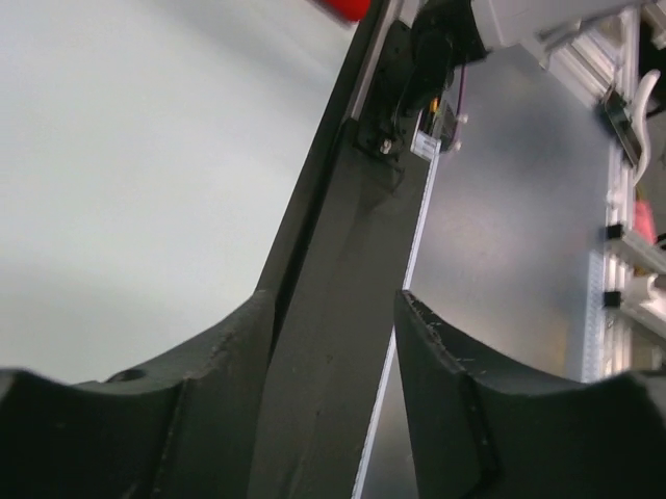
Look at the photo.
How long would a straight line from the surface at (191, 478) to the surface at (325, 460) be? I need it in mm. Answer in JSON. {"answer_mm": 334}
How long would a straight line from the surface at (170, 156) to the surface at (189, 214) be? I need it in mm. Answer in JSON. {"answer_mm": 54}
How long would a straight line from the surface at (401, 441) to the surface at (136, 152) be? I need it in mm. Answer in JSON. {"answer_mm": 370}
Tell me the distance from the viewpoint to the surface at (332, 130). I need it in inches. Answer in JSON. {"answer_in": 17.8}
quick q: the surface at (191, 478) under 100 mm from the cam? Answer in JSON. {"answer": true}
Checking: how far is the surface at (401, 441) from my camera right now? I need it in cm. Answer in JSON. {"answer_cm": 41.4}
